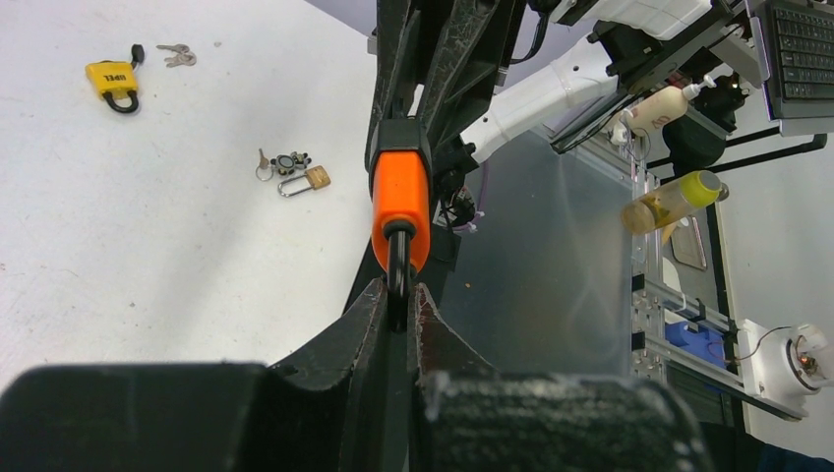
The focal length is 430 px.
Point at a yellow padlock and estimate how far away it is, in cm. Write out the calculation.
Location: (111, 76)
Opposite edges: (115, 62), (135, 109)
Span in the image = √((135 - 115)² + (109 - 62)²) = 51 px
Physical span ≈ 6.0 cm
Distance = focal length × physical span / span in the image = 430 × 6.0 / 51 = 50.6 cm
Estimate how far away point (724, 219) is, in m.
2.441
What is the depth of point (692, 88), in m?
0.975
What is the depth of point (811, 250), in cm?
195.7
